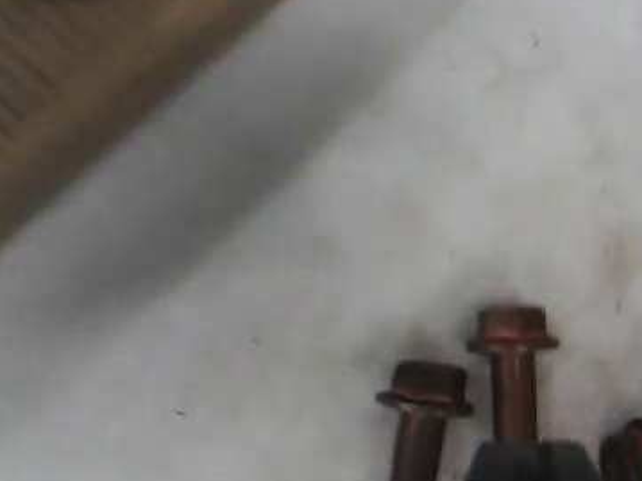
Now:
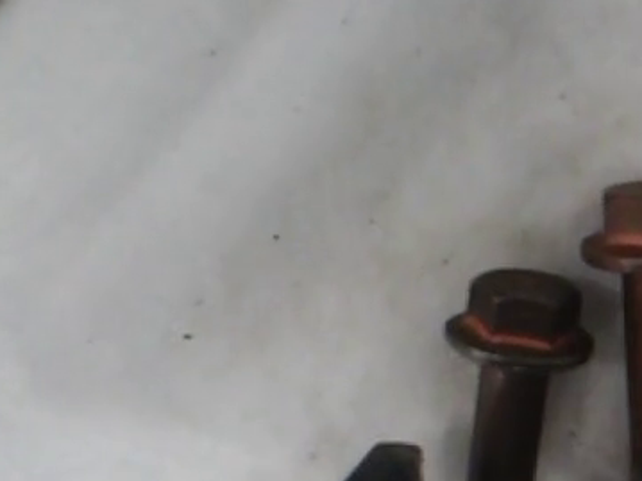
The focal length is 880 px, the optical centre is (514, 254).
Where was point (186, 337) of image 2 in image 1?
[180, 413]
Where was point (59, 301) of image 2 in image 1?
[86, 385]
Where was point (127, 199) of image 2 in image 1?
[150, 311]
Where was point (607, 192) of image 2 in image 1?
[480, 310]
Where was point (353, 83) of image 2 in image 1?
[317, 238]
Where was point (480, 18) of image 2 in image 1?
[400, 203]
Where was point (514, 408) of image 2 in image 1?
[423, 448]
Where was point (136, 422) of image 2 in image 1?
[134, 479]
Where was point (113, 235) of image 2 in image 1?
[136, 336]
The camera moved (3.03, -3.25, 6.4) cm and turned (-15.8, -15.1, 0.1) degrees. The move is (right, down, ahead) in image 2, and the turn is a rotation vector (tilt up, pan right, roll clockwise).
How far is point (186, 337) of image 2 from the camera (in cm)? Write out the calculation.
In image 1: (180, 413)
Lens distortion: small
Without the rotation = (180, 413) rotated by (15.8, 15.1, -0.1) degrees = (430, 165)
Parallax in x = 430 - 186 = 244 px
Pixels from centre = 430 - 514 = -84 px
Depth = (focal length · move right - pixels from centre · move ahead) / parallax = (880 · 3.03 - (-84) · 6.4) / 244 = (2666.4 - (-537.6)) / 244 = 3204 / 244 = 13.1 cm
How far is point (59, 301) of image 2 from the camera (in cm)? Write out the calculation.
In image 1: (86, 385)
Lens distortion: small
Without the rotation = (86, 385) rotated by (15.8, 15.1, -0.1) degrees = (347, 139)
Parallax in x = 347 - 59 = 288 px
Pixels from centre = 347 - 514 = -167 px
Depth = (focal length · move right - pixels from centre · move ahead) / parallax = (880 · 3.03 - (-167) · 6.4) / 288 = (2666.4 - (-1068.8)) / 288 = 3735.2 / 288 = 13.0 cm
